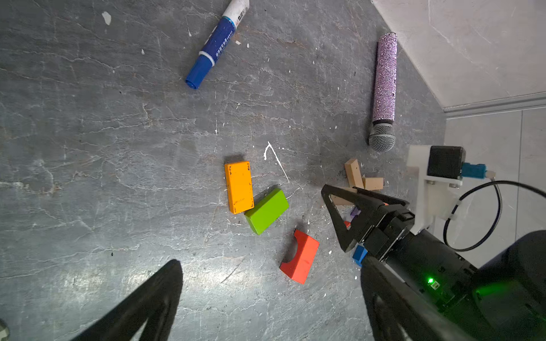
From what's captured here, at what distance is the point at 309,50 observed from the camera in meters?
0.316

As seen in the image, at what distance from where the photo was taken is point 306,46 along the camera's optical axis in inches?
12.35

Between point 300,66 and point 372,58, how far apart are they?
230 mm

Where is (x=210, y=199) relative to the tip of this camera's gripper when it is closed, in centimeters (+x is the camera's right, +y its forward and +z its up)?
(-7.5, 13.6, 0.8)

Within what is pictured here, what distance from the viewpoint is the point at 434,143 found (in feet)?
2.190

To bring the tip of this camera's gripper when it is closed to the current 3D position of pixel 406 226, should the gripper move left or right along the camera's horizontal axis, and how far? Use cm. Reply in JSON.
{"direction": "right", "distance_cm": 13.5}

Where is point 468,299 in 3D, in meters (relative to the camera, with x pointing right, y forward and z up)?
(0.168, 0.164, -0.112)

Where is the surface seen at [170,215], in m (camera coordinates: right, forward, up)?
(-0.110, 0.206, -0.054)

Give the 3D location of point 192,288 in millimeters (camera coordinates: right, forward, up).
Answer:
(-93, 220, -137)

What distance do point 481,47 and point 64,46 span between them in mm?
822

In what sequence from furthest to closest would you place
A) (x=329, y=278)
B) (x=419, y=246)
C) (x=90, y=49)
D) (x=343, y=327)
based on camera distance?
(x=343, y=327)
(x=329, y=278)
(x=419, y=246)
(x=90, y=49)

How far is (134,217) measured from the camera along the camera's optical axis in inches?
7.42

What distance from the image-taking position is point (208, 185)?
228mm

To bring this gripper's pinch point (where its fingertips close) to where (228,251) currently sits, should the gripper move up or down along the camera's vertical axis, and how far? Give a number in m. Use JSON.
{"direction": "down", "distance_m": 0.057}

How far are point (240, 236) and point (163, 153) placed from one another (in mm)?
135

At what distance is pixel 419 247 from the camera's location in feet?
0.651

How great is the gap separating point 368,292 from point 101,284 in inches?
8.85

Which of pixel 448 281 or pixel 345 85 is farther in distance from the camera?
pixel 345 85

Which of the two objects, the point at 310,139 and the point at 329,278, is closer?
the point at 310,139

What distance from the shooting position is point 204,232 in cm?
22.7

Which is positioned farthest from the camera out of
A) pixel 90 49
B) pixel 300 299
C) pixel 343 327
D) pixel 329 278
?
pixel 343 327

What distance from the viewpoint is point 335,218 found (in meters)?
0.247

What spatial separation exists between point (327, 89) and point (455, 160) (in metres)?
0.214

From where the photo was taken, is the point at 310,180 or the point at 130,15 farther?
the point at 310,180

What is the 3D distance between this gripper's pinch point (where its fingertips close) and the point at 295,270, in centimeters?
20.3

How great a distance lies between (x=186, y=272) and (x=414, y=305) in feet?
0.727

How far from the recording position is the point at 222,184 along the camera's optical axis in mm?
239
